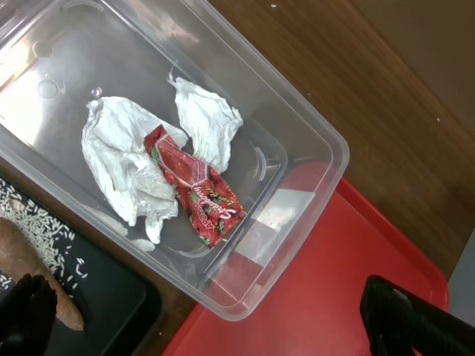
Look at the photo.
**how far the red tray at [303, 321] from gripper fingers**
332 mm

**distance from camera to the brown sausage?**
266 mm

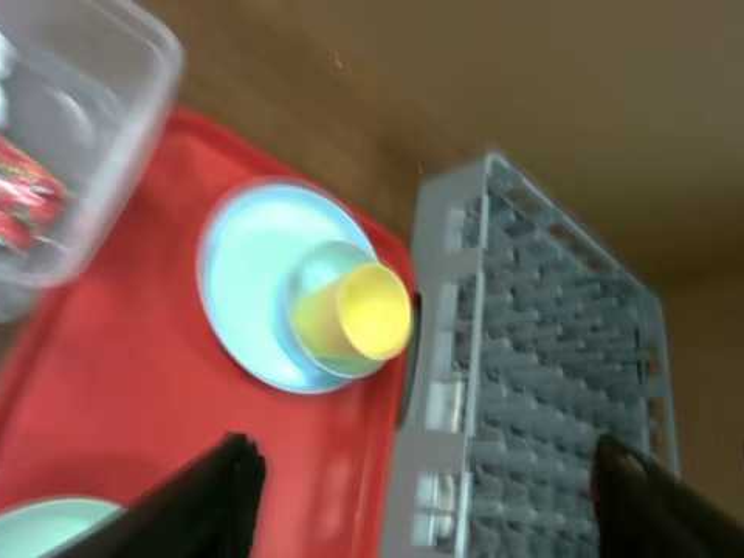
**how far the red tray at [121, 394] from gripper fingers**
320 mm

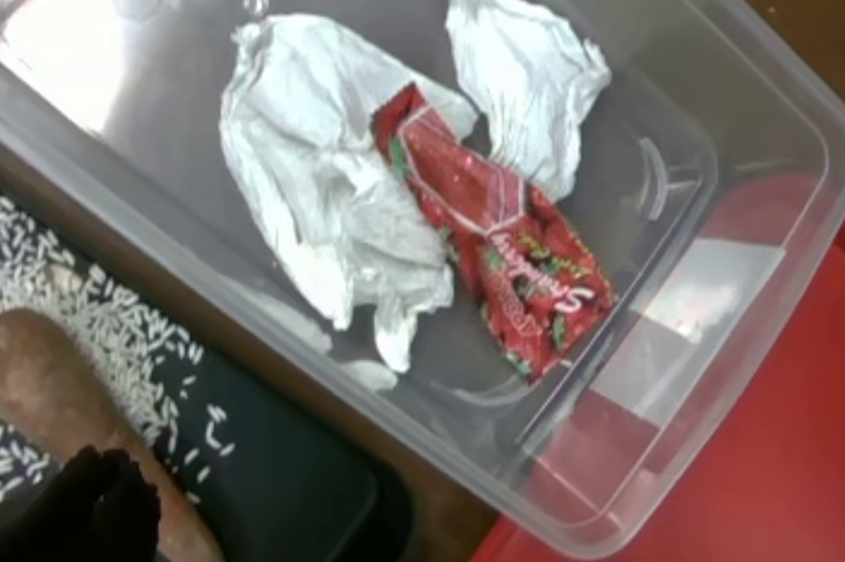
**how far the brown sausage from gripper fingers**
242 mm

